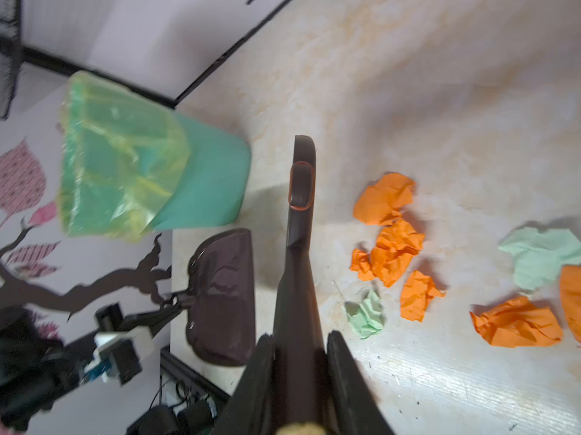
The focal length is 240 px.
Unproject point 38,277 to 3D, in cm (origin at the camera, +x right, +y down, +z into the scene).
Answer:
(-59.3, 13.1, 61.0)

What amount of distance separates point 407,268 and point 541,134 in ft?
0.56

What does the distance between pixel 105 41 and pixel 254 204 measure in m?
0.53

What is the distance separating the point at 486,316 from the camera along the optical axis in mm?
225

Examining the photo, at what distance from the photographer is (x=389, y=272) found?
0.939 ft

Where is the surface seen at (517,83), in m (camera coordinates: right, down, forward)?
(0.214, -0.118, 0.216)

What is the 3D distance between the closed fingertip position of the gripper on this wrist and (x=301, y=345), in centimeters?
1.5

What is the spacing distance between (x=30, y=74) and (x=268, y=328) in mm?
798

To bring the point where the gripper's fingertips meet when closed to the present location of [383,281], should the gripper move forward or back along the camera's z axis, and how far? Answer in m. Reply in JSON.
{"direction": "forward", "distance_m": 0.194}

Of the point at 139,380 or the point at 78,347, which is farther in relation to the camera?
the point at 139,380

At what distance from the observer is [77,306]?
0.66 m

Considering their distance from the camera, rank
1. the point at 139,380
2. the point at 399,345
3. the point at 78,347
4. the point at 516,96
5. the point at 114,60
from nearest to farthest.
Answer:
1. the point at 516,96
2. the point at 399,345
3. the point at 78,347
4. the point at 114,60
5. the point at 139,380

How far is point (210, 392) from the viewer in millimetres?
555

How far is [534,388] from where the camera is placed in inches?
8.20

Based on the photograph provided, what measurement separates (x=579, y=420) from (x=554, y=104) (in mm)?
243

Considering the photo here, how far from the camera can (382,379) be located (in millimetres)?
303

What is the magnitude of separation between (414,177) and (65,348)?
1.634 ft

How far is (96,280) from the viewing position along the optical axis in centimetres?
68.8

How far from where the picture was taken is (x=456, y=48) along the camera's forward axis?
0.822ft

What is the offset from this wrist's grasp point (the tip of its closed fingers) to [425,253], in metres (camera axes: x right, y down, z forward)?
(0.150, -0.009, 0.175)

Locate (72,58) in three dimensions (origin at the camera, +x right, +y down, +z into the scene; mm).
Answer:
(-558, -386, 636)

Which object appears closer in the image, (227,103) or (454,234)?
(454,234)

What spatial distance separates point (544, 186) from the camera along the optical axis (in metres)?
0.20

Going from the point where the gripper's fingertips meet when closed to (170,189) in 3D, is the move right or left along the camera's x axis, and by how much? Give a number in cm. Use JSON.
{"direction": "left", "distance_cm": 17.4}

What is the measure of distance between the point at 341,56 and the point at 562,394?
0.42 m

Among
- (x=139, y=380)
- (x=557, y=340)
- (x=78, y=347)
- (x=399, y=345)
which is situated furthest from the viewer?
(x=139, y=380)

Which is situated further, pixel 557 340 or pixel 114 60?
pixel 114 60
